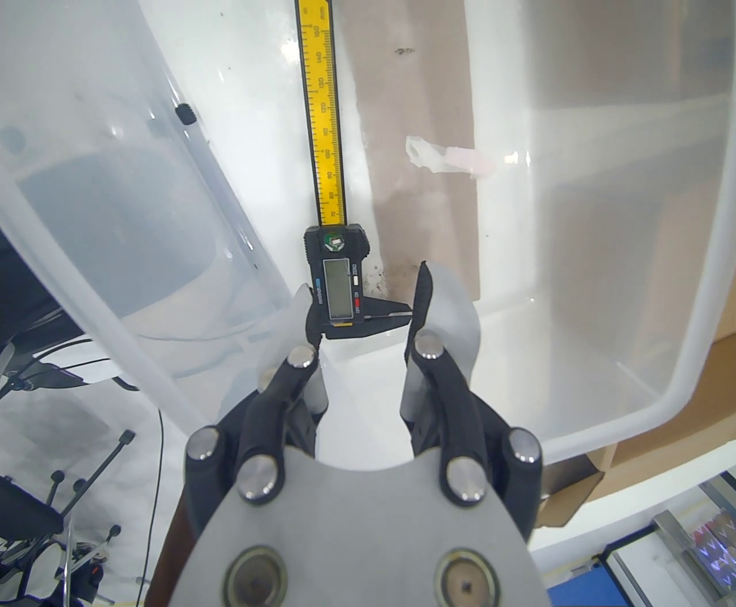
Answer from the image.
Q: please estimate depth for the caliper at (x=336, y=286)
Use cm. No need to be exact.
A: 16cm
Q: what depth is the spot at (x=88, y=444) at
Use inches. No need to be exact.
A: 47in
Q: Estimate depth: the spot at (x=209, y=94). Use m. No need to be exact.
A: 0.13m
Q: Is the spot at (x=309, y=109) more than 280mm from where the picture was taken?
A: no
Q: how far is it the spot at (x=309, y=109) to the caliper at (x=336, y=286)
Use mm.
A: 88mm
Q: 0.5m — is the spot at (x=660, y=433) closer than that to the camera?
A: yes
